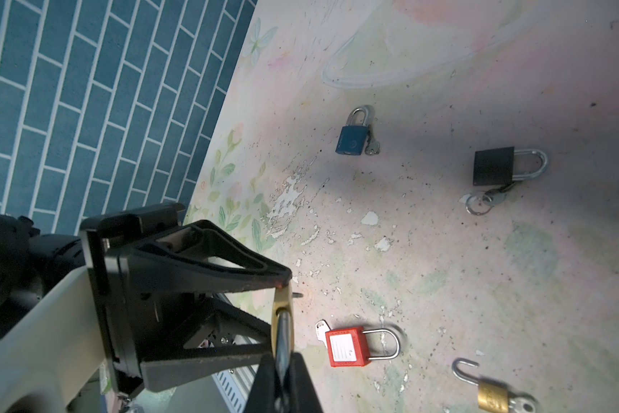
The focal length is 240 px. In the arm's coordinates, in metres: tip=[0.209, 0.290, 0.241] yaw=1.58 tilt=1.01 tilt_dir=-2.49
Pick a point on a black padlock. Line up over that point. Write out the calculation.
Black padlock: pixel (492, 164)
Where the gripper would land: (426, 323)
Gap right in the picture: about 0.079 m
Gap up in the picture: about 0.137 m
Picture right, in the arm's axes = (cos(yaw), sin(yaw)) = (cos(1.58), sin(1.58)) = (-0.009, 1.000)
Picture up, in the arm's axes = (-sin(yaw), cos(yaw)) = (-1.000, -0.009)
Move = gap right * picture right + gap up * picture up = 0.079 * (-0.009, 1.000) + 0.137 * (-1.000, -0.009) = (-0.138, 0.078) m
New position = tip + move = (0.209, 0.290) + (-0.138, 0.078) = (0.071, 0.368) m
Length of the move = sqrt((-0.138)^2 + 0.078^2) = 0.159 m
Already lined up (within 0.02 m)? 0.159 >= 0.02, so no
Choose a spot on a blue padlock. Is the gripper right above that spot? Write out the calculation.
Blue padlock: pixel (351, 136)
Where the gripper would land: (426, 323)
Gap right in the picture: about -0.051 m
Gap up in the picture: about 0.223 m
Picture right, in the arm's axes = (cos(yaw), sin(yaw)) = (cos(1.58), sin(1.58)) = (-0.009, 1.000)
Picture up, in the arm's axes = (-sin(yaw), cos(yaw)) = (-1.000, -0.009)
Move = gap right * picture right + gap up * picture up = -0.051 * (-0.009, 1.000) + 0.223 * (-1.000, -0.009) = (-0.223, -0.053) m
New position = tip + move = (0.209, 0.290) + (-0.223, -0.053) = (-0.014, 0.237) m
Length of the move = sqrt((-0.223)^2 + (-0.053)^2) = 0.229 m
Lined up (within 0.02 m)? 0.229 >= 0.02, so no
